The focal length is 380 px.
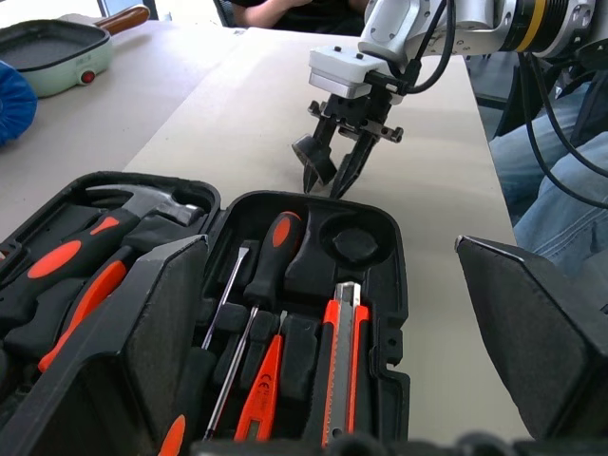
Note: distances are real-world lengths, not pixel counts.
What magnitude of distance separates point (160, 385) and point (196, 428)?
15.0 centimetres

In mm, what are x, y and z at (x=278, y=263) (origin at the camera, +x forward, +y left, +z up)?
(272, 17, -24)

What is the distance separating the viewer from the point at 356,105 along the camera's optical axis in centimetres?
31.1

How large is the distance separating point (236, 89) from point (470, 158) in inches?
12.96

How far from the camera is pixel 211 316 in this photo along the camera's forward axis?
24.4 centimetres

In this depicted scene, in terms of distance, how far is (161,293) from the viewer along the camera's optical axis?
7.0cm

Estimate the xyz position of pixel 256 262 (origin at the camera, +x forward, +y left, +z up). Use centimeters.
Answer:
(28.1, 3.5, -2.4)

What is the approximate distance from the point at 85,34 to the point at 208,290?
0.565 meters

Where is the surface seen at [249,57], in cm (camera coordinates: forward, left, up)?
(62.3, 8.9, 28.9)

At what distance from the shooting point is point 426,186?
1.227ft

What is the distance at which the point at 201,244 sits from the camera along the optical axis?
0.098 meters

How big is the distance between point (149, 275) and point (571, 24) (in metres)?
0.365

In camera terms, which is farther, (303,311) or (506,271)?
(303,311)

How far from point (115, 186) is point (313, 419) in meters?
0.256

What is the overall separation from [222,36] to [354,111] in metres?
0.504

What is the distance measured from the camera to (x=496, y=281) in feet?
0.267

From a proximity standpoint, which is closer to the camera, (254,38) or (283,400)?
(283,400)

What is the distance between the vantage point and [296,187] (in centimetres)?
37.0

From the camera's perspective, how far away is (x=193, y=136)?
44.3cm

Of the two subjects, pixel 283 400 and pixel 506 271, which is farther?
pixel 283 400

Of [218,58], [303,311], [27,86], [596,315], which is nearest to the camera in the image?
[596,315]

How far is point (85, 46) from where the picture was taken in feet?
1.898

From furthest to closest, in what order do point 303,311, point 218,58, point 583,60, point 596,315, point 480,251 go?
point 218,58, point 583,60, point 303,311, point 480,251, point 596,315
